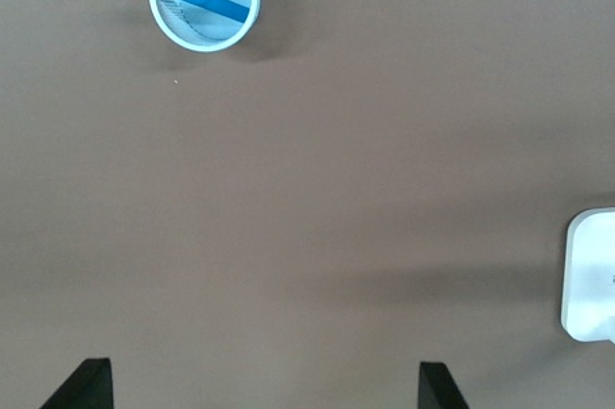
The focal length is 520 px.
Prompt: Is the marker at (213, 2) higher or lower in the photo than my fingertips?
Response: higher

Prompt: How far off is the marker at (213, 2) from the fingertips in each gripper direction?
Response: 2.7 in to the left, 7.4 in up and 12.9 in forward

